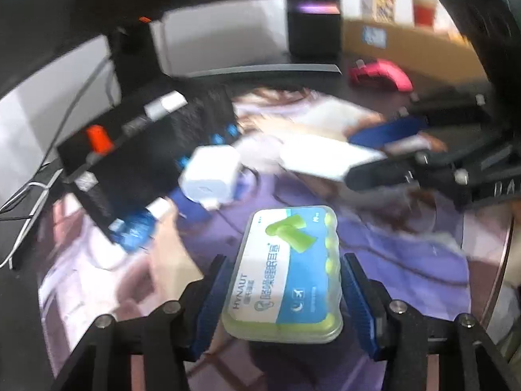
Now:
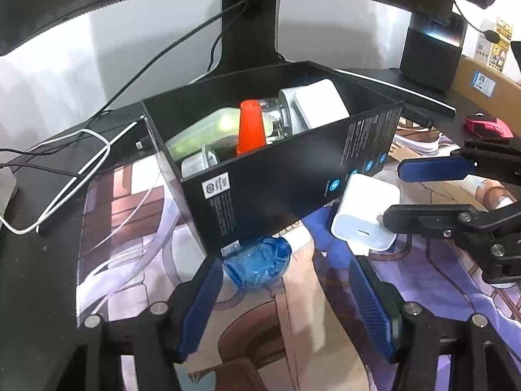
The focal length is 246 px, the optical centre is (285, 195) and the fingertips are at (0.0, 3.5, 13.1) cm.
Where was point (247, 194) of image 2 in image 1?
[116, 185]
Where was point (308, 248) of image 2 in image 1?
[170, 214]
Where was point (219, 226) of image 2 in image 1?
[99, 209]
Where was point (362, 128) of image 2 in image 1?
[187, 113]
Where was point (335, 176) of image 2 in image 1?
[182, 154]
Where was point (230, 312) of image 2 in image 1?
[121, 272]
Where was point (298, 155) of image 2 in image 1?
[147, 148]
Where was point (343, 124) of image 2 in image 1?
[168, 117]
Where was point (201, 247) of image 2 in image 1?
[101, 231]
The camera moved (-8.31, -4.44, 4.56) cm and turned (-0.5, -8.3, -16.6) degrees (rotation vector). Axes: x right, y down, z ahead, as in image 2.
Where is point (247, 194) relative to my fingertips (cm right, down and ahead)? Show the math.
In image 1: (116, 185)
Lens distortion: too large to triangulate
Depth by eye ≈ 12.2 cm
Right of the camera = (x - centre x) × depth / focal length = (247 - 285) × 12.2 / 246 = -1.9 cm
Down from the camera = (y - centre y) × depth / focal length = (194 - 195) × 12.2 / 246 = 0.0 cm
Offset = (right, down, depth) - fingertips = (-1.9, 0.0, 12.2) - (0.0, 3.5, 13.1) = (-1.9, -3.5, -0.9) cm
Would closing now pinch that exact spot? no
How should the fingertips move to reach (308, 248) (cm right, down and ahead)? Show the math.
In image 1: (170, 214)
Lens distortion: too large to triangulate
Depth by eye ≈ 16.0 cm
Right of the camera = (x - centre x) × depth / focal length = (308 - 285) × 16.0 / 246 = 1.5 cm
Down from the camera = (y - centre y) × depth / focal length = (248 - 195) × 16.0 / 246 = 3.4 cm
Offset = (right, down, depth) - fingertips = (1.5, 3.4, 16.0) - (0.0, 3.5, 13.1) = (1.5, -0.1, 2.9) cm
Would closing now pinch that exact spot? no
